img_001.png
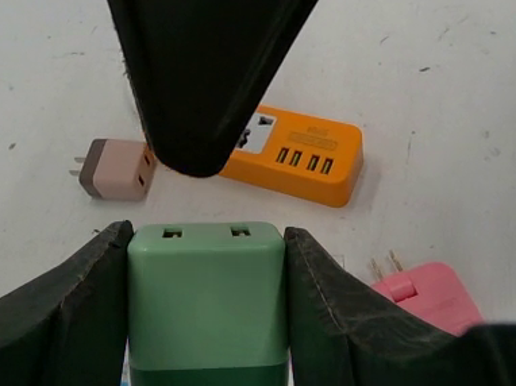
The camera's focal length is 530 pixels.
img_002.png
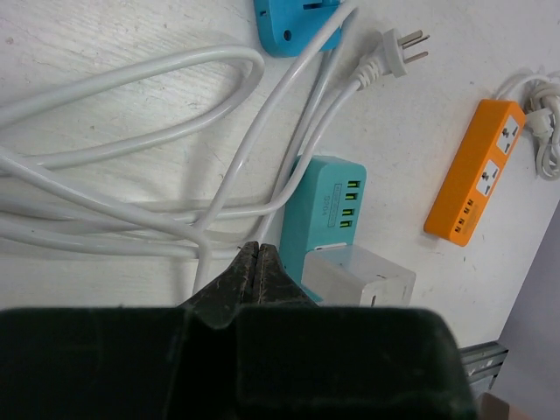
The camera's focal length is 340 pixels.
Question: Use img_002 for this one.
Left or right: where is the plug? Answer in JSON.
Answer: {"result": "right"}

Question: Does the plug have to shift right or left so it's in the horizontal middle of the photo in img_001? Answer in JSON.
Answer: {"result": "right"}

